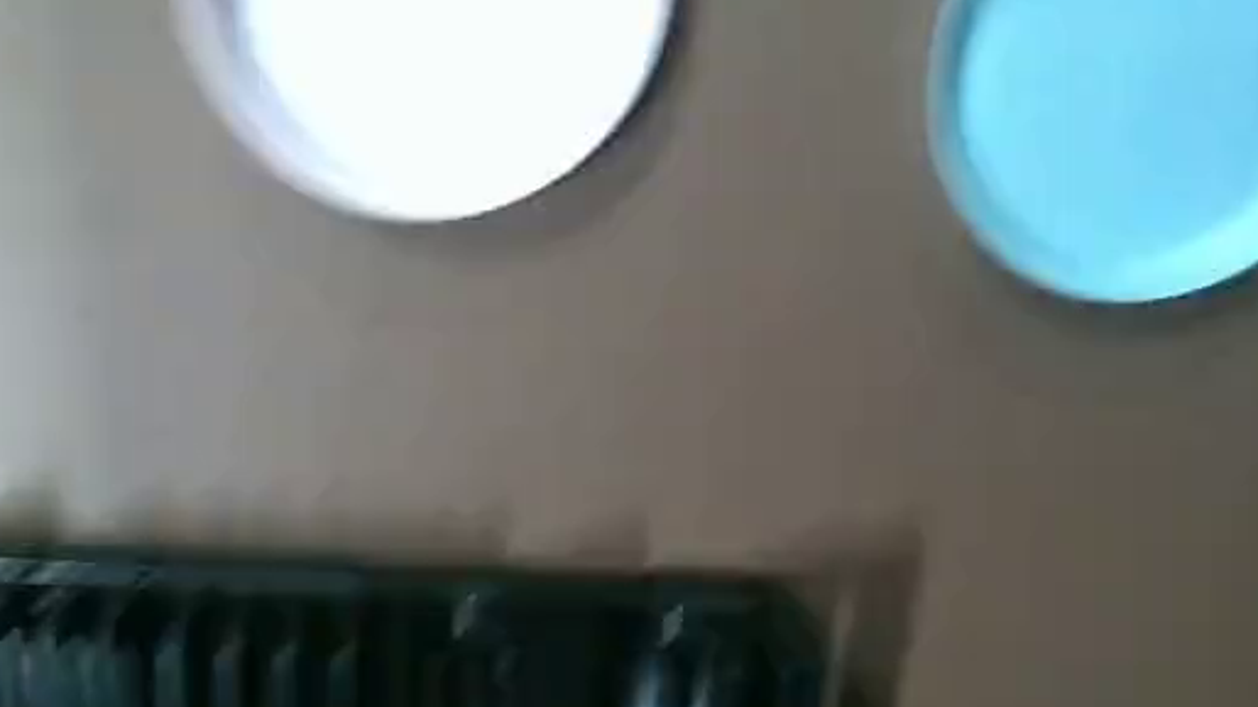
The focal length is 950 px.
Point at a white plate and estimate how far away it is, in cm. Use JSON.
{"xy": [429, 11], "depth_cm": 38.0}
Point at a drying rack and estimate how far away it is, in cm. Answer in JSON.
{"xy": [363, 686], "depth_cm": 43.3}
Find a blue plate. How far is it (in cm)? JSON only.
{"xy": [1119, 72], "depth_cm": 38.9}
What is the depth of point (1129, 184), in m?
0.401
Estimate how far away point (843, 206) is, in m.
0.403
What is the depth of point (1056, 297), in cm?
41.4
